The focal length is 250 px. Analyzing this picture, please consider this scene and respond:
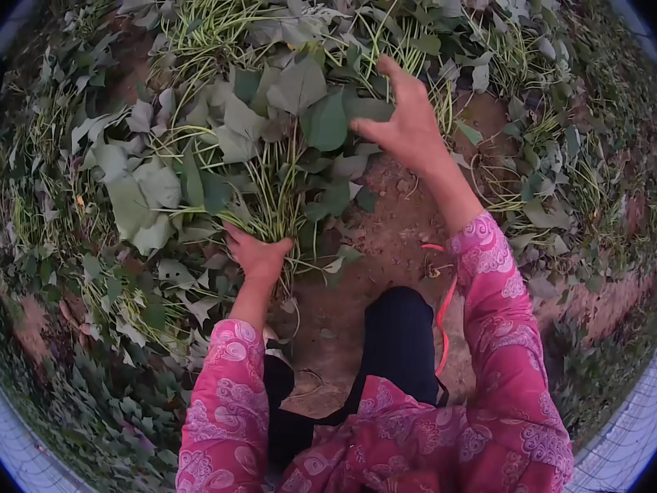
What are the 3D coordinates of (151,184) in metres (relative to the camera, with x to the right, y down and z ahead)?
(-0.278, -0.098, 0.316)

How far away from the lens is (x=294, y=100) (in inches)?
10.57

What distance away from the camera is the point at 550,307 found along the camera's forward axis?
0.617m

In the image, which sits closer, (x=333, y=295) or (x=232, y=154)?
(x=232, y=154)

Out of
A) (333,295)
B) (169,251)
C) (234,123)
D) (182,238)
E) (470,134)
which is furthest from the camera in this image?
(333,295)

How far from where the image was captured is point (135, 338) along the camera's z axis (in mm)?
463

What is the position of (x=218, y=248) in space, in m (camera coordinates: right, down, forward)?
(-0.221, 0.005, 0.475)

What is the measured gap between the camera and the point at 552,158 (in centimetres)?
41.0

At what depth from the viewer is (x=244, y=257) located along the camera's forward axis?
1.270 feet

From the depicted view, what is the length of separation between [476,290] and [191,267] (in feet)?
1.827

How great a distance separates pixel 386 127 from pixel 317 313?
480 mm

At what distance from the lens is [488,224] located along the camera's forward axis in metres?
0.238

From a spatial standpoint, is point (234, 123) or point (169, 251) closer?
point (234, 123)

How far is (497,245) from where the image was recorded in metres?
0.237

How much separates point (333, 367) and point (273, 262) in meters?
0.455

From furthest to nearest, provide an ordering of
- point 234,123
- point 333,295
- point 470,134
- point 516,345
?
1. point 333,295
2. point 470,134
3. point 234,123
4. point 516,345

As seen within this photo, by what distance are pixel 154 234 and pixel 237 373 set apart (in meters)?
0.263

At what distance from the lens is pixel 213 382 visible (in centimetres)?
22.3

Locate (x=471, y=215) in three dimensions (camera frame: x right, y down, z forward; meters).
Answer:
(0.162, -0.034, 0.252)

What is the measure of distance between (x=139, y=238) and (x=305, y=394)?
2.082ft

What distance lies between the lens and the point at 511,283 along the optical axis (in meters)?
0.231

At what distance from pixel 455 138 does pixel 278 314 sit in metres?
0.589

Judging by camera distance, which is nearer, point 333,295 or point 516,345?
point 516,345
